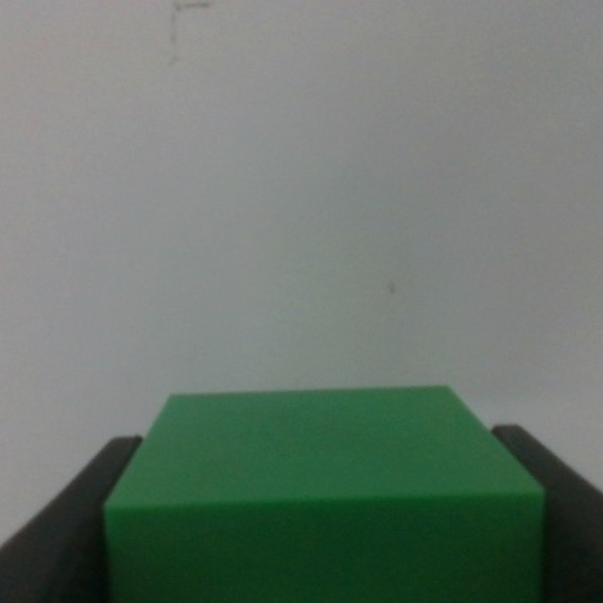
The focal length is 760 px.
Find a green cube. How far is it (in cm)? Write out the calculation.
Pixel: (344, 494)
Opposite edges: (111, 494), (541, 494)
Apparent span = 541 - 111 = 430 px
Real span: about 5.3 cm
Distance from the camera = focal length * real span / apparent span = 760 * 5.3 / 430 = 9.4 cm
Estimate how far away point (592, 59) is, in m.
0.17
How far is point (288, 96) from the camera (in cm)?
17.0
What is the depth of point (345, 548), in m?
0.10
